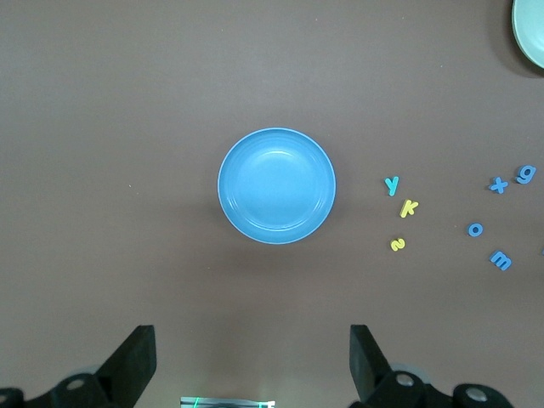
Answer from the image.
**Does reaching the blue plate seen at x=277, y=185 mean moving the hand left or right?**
Right.

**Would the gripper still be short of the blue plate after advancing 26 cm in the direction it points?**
Yep.

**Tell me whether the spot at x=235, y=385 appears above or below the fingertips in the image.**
Below.

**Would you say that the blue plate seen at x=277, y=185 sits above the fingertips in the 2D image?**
Yep.

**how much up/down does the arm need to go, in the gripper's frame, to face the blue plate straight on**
6.4 cm up.

